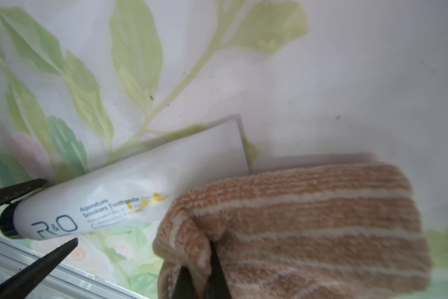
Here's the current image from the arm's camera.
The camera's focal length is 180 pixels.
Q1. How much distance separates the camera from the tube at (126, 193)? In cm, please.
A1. 10.7 cm

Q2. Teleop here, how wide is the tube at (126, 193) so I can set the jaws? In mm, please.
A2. 39 mm

